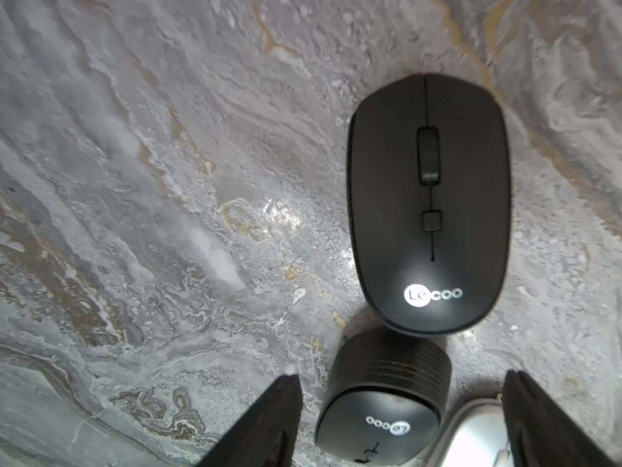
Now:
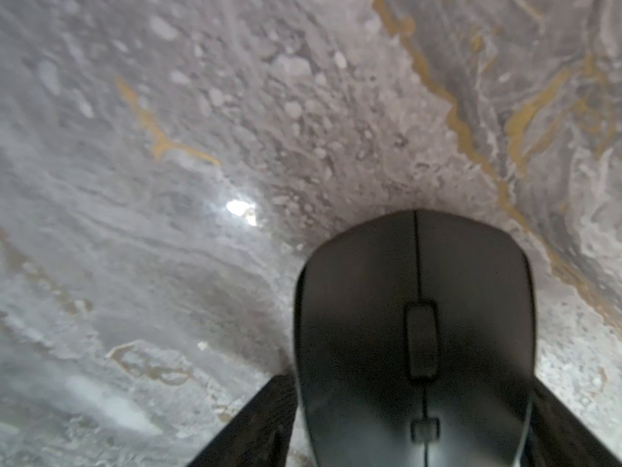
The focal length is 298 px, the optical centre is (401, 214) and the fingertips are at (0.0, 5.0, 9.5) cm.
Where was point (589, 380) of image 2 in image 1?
[574, 256]
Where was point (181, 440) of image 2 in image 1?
[257, 296]
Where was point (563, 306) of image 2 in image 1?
[542, 177]
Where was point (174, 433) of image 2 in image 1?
[253, 288]
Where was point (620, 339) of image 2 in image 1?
[595, 214]
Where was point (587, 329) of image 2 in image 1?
[565, 202]
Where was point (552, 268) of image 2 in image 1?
[529, 141]
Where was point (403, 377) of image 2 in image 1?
[416, 180]
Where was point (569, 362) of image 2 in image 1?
[554, 236]
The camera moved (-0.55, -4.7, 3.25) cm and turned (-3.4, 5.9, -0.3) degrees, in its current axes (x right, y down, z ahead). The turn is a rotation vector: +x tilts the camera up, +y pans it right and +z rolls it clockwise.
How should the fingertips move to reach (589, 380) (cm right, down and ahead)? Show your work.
In image 1: (574, 256)
Lens distortion: small
Corrected for the turn = (574, 256) rotated by (3.4, -5.9, 0.3) degrees = (534, 237)
Parallax in y = 237 - 380 = -143 px
Pixels from centre = 237 - 214 = 23 px
Depth = (focal length × move down - pixels from centre × move ahead) / parallax = (298 × (-4.7) - 23 × 3.25) / (-143) = (-1400.6 - 74.75) / (-143) = -1475.35 / (-143) = 10.3 cm
Right of the camera ≈ 6.5 cm
Down from the camera ≈ 5.4 cm
From the fingertips = (right, down, depth) - fingertips = (6.5, 5.4, 10.3) - (0.0, 5.0, 9.5) = (6.5, 0.4, 0.8) cm
Between the fingers? no
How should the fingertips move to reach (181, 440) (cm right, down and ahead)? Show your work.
In image 1: (257, 296)
Lens distortion: small
Corrected for the turn = (257, 296) rotated by (3.4, -5.9, 0.3) degrees = (219, 281)
Parallax in y = 281 - 440 = -159 px
Pixels from centre = 281 - 214 = 67 px
Depth = (focal length × move down - pixels from centre × move ahead) / parallax = (298 × (-4.7) - 67 × 3.25) / (-159) = (-1400.6 - 217.75) / (-159) = -1618.35 / (-159) = 10.2 cm
Right of the camera ≈ -7.6 cm
Down from the camera ≈ 7.3 cm
From the fingertips = (right, down, depth) - fingertips = (-7.6, 7.3, 10.2) - (0.0, 5.0, 9.5) = (-7.6, 2.3, 0.7) cm
Between the fingers? no
